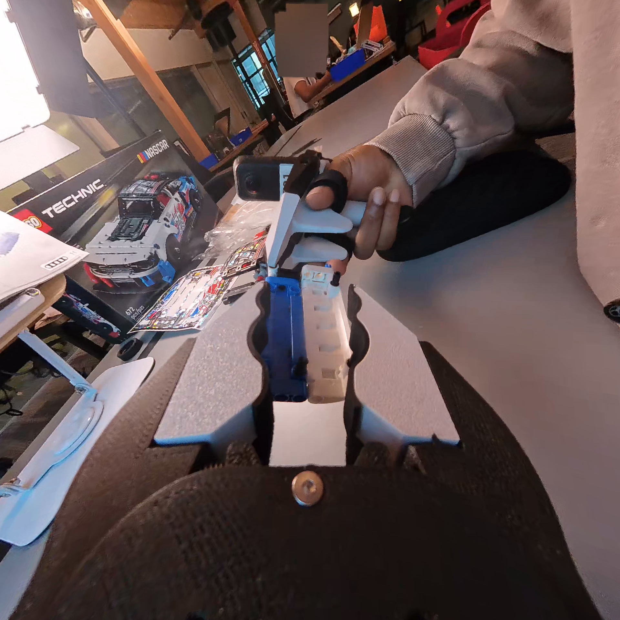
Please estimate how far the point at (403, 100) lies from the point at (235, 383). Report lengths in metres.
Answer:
About 0.322 m
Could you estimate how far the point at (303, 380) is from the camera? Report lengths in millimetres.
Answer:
About 125 mm
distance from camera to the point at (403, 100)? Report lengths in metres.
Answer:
About 0.264 m
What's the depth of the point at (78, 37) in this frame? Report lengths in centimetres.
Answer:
About 40.7 cm
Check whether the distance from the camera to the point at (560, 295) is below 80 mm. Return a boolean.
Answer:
False
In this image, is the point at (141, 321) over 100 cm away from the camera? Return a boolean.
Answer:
False
